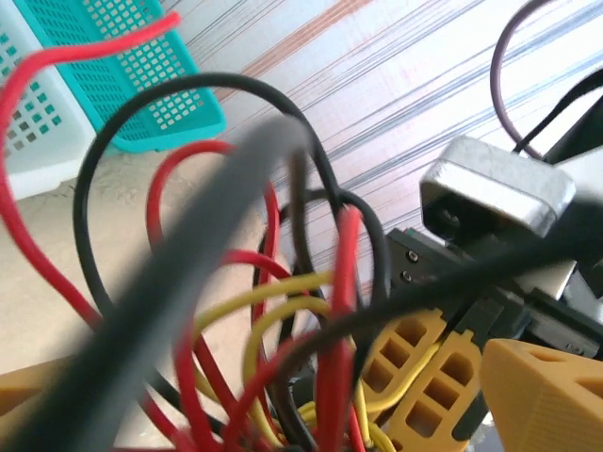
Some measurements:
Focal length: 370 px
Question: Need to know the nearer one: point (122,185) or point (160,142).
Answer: point (160,142)

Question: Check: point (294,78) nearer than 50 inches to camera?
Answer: yes

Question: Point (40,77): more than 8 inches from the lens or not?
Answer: yes

